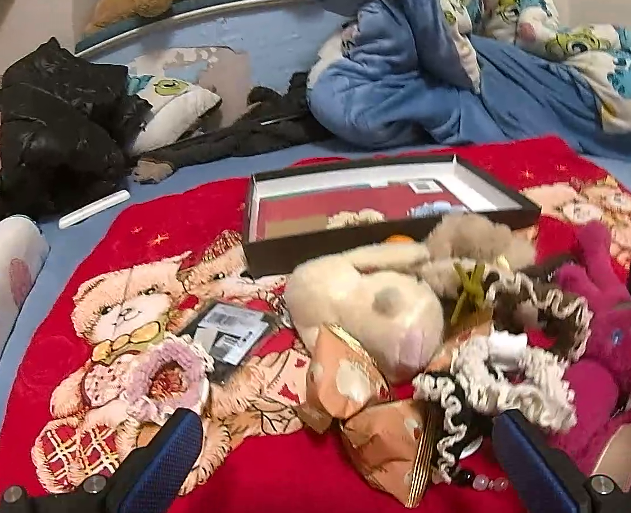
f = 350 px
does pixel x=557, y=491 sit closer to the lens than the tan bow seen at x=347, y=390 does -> yes
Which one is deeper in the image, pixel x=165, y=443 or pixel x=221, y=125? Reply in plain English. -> Between pixel x=221, y=125 and pixel x=165, y=443, the object deeper in the scene is pixel x=221, y=125.
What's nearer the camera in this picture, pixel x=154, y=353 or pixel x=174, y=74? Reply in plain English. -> The nearer to the camera, of pixel x=154, y=353 and pixel x=174, y=74, is pixel x=154, y=353.
